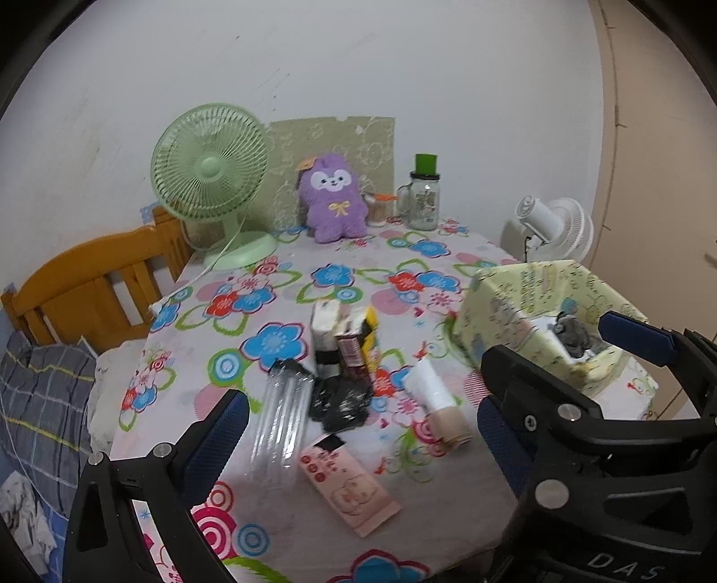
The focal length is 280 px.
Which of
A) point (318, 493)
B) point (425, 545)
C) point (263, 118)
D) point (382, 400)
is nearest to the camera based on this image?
point (425, 545)

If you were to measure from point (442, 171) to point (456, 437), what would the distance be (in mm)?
729

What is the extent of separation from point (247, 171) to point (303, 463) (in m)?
0.44

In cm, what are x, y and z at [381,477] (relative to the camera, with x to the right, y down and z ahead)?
(1.6, 13.4, 19.8)

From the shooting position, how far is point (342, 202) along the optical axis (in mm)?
559

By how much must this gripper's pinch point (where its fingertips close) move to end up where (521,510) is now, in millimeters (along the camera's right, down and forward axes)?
(31, 3, -94)

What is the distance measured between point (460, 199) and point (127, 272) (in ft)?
3.29

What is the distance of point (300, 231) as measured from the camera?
2.139ft

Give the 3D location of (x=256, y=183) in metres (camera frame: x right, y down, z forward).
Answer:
(-0.187, -0.232, 0.425)

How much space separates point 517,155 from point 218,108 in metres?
0.89

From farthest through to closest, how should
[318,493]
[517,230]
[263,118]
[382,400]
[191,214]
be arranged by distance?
[517,230] → [263,118] → [191,214] → [382,400] → [318,493]

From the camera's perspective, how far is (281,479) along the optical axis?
185 mm

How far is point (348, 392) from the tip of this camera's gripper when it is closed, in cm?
10.0

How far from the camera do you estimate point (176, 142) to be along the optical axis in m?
0.30

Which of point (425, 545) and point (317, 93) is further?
point (317, 93)

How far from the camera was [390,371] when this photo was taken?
29.2cm

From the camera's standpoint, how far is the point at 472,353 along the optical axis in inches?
11.45

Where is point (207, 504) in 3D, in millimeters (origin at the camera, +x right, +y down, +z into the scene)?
(-131, 162, 165)

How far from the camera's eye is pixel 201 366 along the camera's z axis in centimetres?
29.6

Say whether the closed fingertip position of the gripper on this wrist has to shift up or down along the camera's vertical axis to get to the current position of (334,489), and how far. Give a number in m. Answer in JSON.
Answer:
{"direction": "down", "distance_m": 0.101}

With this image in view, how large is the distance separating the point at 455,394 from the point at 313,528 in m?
0.19

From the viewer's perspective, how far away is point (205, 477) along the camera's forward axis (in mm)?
68

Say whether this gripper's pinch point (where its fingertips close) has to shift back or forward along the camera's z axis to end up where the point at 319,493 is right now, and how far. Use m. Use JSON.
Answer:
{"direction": "forward", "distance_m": 0.055}

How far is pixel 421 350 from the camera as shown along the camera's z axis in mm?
316

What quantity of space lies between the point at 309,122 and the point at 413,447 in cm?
67.9

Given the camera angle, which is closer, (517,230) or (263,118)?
(263,118)

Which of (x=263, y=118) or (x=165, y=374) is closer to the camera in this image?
(x=165, y=374)
